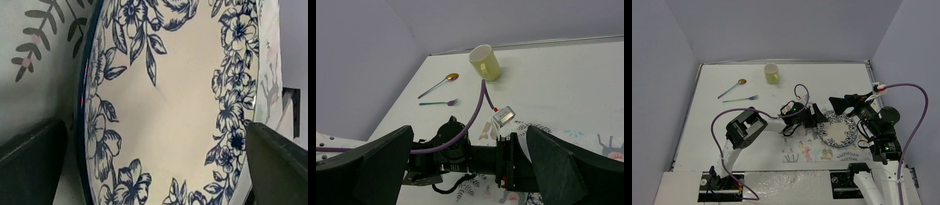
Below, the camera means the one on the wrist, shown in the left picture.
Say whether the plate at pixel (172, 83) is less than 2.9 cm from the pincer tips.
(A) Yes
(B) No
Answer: B
